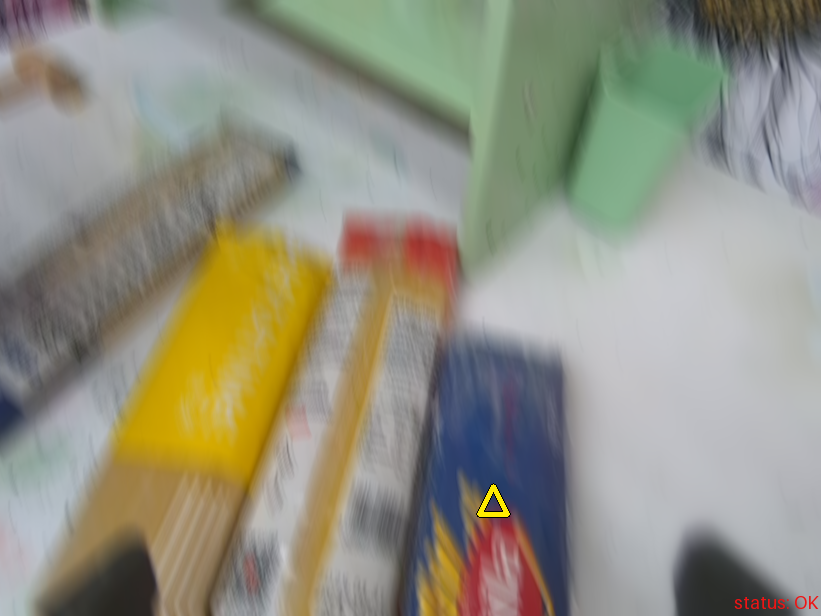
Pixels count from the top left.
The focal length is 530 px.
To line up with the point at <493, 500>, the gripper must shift right.
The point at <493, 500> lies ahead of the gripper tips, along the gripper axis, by 4.1 in.
